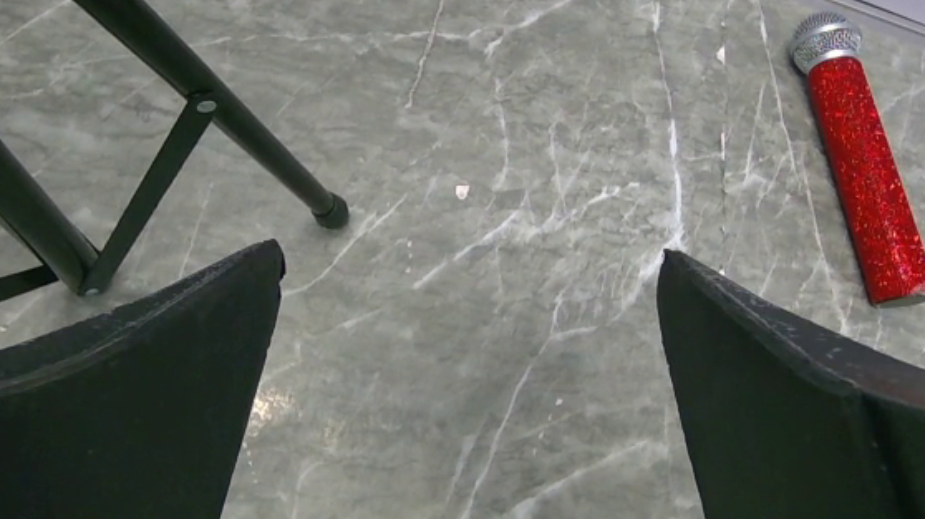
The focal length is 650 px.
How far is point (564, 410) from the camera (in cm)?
35.8
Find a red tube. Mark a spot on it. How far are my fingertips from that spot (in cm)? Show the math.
Where the fingertips would meet: pixel (467, 262), depth: about 14.9 cm
Red tube: pixel (891, 254), depth: about 42.8 cm
Ahead = object depth - fingertip depth = 42.8 - 14.9 = 27.9 cm
Right of the fingertips: about 27.1 cm
Down from the fingertips: about 2.9 cm
Total distance = sqrt(ahead^2 + right^2 + down^2) = sqrt(27.9^2 + 27.1^2 + 2.9^2) = 39.0 cm
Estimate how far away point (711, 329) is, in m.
0.111
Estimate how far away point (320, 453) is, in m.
0.318
